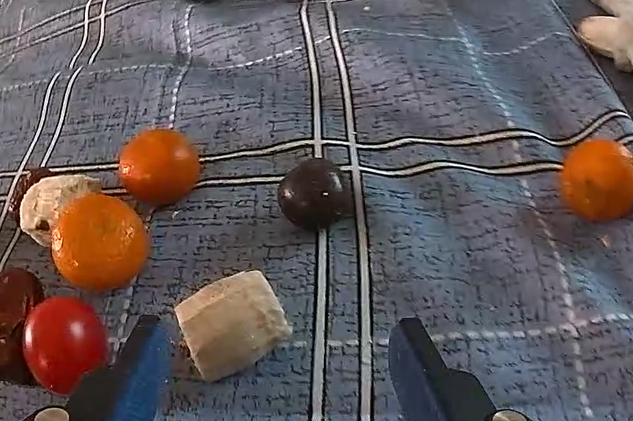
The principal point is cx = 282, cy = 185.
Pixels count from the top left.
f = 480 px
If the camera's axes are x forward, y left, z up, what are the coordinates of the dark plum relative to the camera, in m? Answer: (0.167, -0.013, 0.002)
